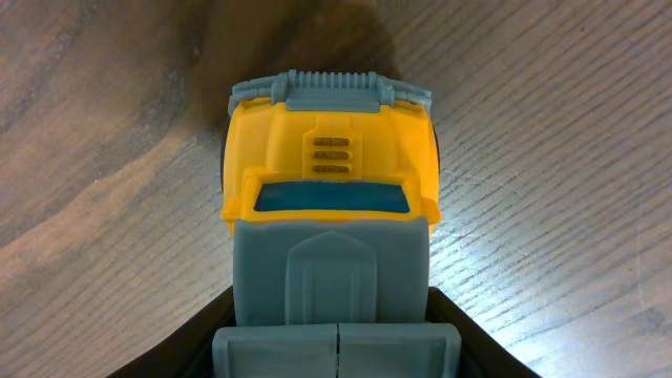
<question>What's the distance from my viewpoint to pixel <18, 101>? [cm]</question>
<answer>11.5 cm.</answer>
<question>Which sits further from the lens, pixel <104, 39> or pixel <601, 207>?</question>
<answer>Pixel <601, 207>.</answer>
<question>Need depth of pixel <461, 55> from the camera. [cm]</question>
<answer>11.3 cm.</answer>
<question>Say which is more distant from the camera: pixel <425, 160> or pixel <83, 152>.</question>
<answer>Pixel <83, 152>.</answer>
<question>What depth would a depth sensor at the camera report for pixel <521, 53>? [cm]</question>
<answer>11.3 cm.</answer>
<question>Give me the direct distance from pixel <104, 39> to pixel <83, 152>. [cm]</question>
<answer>4.2 cm.</answer>
